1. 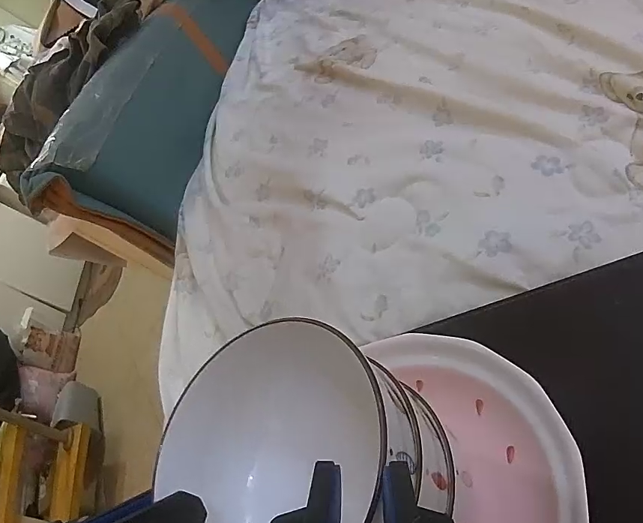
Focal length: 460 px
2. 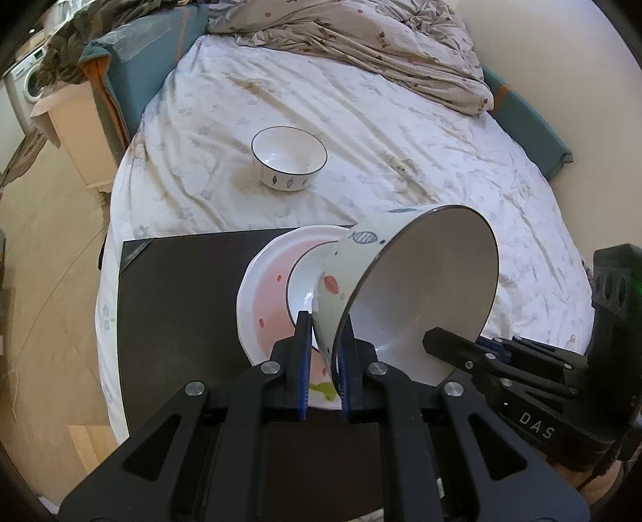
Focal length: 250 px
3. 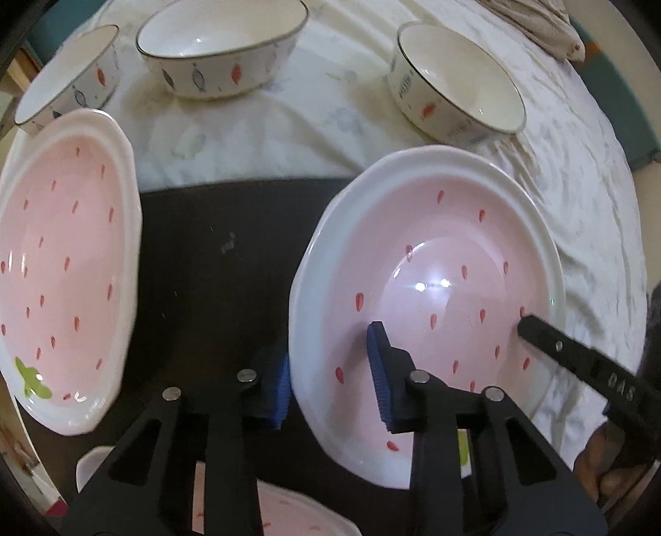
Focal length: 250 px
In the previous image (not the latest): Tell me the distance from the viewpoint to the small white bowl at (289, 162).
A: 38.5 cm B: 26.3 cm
A
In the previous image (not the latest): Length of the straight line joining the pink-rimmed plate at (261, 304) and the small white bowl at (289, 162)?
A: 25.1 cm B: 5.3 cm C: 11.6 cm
A
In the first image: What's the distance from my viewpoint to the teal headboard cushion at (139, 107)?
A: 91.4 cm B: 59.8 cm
B
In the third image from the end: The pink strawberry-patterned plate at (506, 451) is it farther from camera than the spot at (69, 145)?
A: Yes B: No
B
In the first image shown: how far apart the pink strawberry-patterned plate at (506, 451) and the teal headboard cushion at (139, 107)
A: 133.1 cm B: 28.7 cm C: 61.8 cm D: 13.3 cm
C
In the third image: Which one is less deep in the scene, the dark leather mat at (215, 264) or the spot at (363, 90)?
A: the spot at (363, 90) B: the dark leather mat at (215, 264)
B
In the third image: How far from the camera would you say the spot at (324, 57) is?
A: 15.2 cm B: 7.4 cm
A
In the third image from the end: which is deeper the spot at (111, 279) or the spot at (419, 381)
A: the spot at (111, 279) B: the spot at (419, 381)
A
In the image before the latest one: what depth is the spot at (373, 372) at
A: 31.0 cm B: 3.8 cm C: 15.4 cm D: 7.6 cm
D
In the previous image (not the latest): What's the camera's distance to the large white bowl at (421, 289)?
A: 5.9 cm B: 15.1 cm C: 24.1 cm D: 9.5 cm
B
